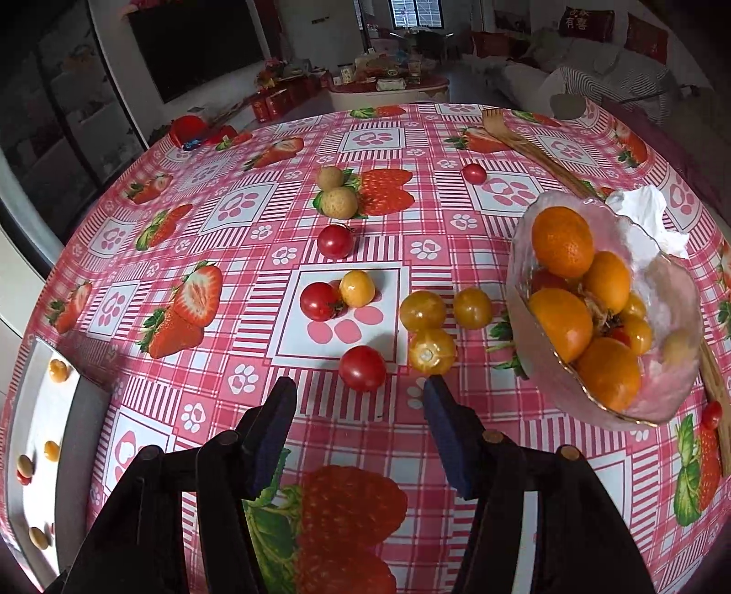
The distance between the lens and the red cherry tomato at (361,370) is 12.0 cm.
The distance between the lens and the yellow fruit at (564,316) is 9.5 cm.
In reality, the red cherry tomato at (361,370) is 2.1 cm wide.
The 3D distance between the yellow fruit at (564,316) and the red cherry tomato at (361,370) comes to 9.2 cm.
